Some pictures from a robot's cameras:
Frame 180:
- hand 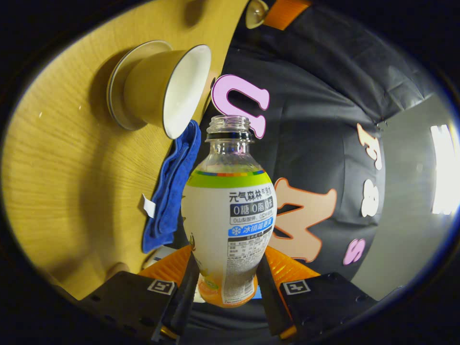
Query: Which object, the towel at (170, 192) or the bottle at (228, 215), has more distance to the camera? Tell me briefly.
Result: The towel, by depth.
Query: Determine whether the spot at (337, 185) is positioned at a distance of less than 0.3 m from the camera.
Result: No
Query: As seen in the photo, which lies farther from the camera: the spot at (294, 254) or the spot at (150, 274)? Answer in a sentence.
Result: I'd go with the spot at (294, 254).
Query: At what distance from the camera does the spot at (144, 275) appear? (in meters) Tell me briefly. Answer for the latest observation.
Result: 0.069 m.
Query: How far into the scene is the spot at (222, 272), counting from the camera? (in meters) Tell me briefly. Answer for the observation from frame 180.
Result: Roughly 0.088 m from the viewpoint.
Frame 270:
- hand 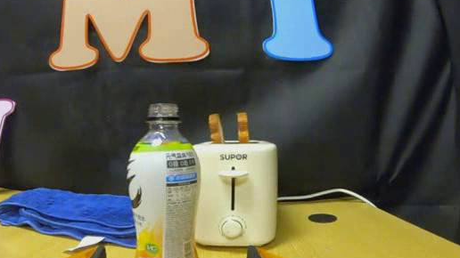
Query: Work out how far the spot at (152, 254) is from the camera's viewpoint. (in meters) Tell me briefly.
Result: Somewhere near 0.229 m.
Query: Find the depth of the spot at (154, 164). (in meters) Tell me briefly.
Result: 0.222 m.
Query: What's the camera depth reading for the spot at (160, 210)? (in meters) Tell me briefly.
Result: Maybe 0.223 m.
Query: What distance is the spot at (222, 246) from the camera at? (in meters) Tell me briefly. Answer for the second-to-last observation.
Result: 0.079 m, roughly.
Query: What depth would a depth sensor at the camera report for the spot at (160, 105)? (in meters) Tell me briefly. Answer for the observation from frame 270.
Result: Somewhere near 0.254 m.
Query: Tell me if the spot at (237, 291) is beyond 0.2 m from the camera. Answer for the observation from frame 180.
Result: No
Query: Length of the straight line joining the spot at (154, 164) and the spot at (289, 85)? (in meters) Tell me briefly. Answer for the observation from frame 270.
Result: Looks like 0.511 m.
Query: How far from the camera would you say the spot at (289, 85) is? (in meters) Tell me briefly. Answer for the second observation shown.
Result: About 0.667 m from the camera.
